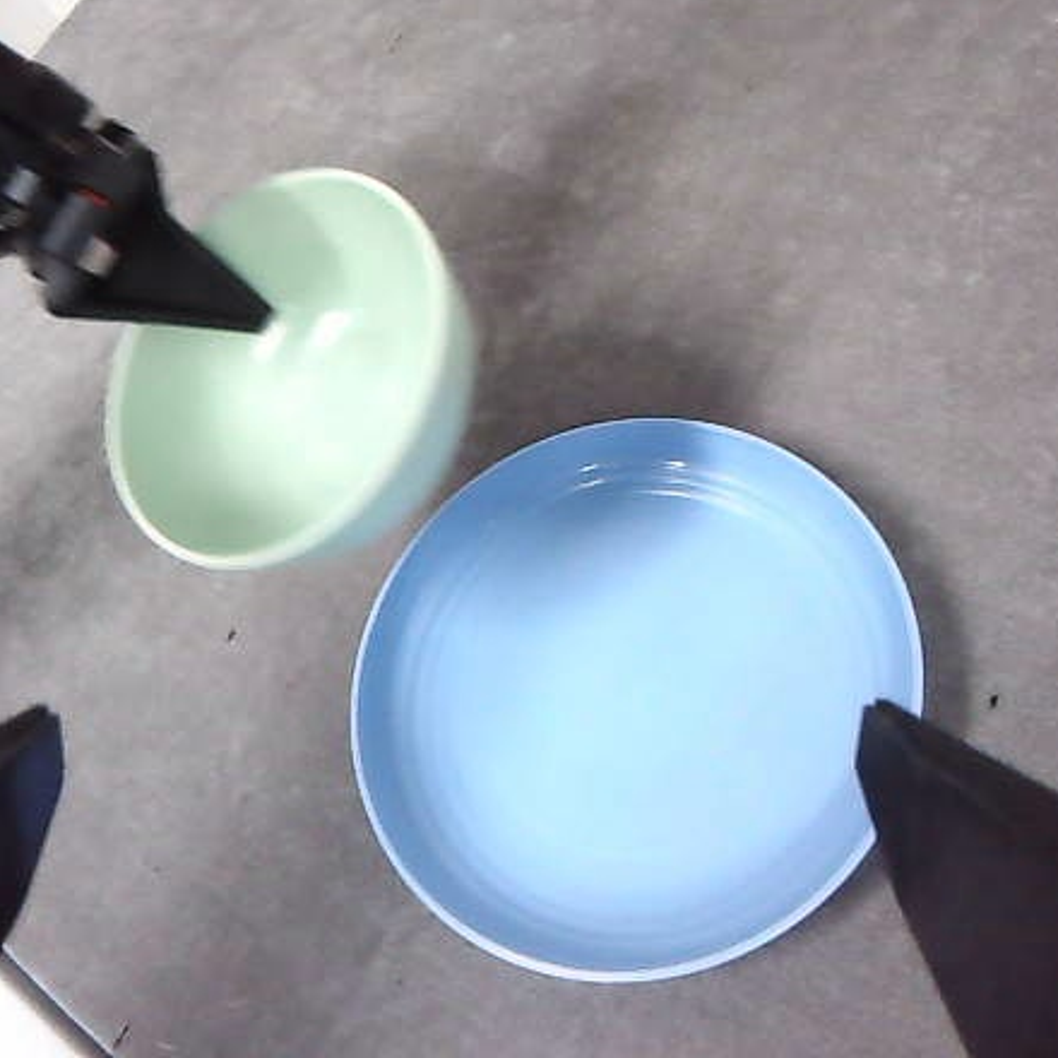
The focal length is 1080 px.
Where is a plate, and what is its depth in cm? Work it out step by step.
Location: (633, 696)
Opposite edges: (537, 970), (727, 428)
Span in pixels = √((727 - 537)² + (970 - 428)²) = 574 px
Actual span ≈ 19.5 cm
Distance from the camera = focal length · actual span / span in pixels = 1080 · 19.5 / 574 = 36.7 cm
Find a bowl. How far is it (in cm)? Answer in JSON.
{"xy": [284, 385], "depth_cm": 42.5}
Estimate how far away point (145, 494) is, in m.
0.391
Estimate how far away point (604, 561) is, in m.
0.412
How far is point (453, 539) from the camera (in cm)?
42.3
